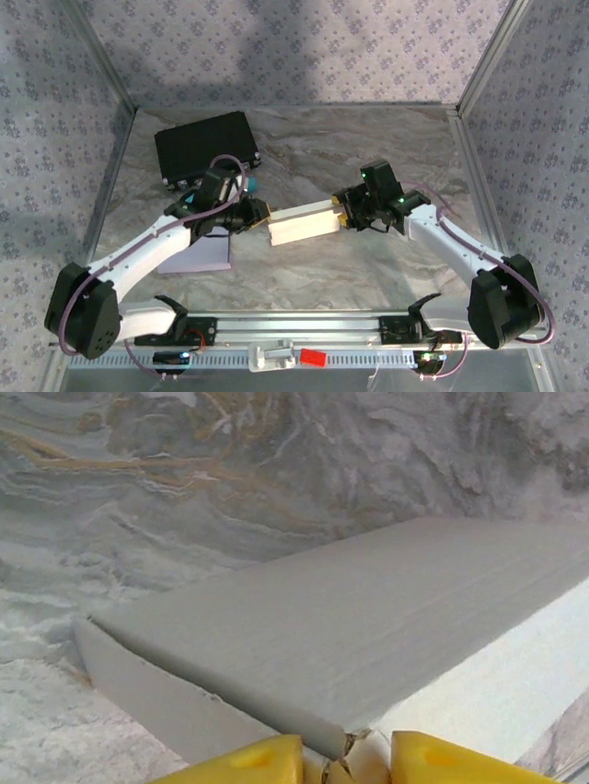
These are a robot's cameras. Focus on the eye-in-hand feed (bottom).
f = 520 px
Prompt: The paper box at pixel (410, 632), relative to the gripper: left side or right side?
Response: Right

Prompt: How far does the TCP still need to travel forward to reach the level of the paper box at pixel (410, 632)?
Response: 5 cm

